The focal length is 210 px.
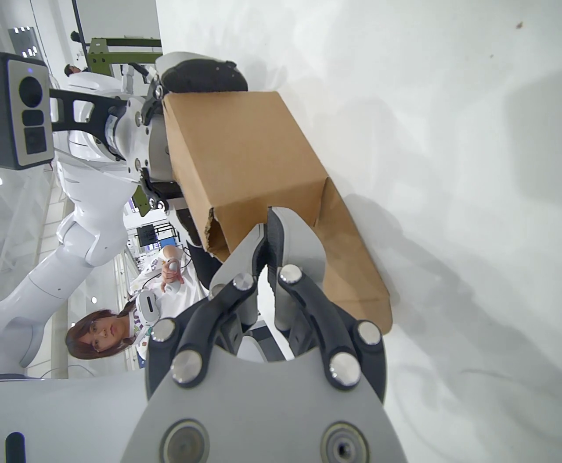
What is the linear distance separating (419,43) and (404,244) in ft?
0.285

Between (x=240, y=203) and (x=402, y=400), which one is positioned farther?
(x=402, y=400)

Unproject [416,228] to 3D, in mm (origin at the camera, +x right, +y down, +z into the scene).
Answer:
(67, 4, 97)

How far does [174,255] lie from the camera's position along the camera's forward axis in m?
0.912

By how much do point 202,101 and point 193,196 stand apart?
0.197 ft

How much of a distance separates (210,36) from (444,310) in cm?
31.4

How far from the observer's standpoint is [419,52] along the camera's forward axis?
0.074m

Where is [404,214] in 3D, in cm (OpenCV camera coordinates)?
(6.3, -0.3, 10.1)

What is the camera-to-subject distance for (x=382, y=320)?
4.98 inches

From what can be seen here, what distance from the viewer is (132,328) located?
2.899ft

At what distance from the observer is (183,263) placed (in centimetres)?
92.5

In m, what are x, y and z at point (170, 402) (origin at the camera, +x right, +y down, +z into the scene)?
(-0.027, 0.046, 0.050)

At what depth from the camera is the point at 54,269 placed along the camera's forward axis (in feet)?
1.268

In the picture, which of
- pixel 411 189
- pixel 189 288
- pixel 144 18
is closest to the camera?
pixel 411 189

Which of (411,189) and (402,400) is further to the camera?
(402,400)

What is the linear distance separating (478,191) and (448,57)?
0.162 ft

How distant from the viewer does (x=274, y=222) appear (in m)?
0.105

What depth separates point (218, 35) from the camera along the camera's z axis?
0.203 metres

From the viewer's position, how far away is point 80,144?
0.781 feet

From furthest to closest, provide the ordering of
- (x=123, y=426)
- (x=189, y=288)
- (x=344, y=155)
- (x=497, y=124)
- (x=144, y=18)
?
(x=144, y=18)
(x=189, y=288)
(x=123, y=426)
(x=344, y=155)
(x=497, y=124)

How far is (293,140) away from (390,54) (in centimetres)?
6.9

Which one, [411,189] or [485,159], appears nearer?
[485,159]

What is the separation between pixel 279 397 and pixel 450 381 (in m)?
0.113
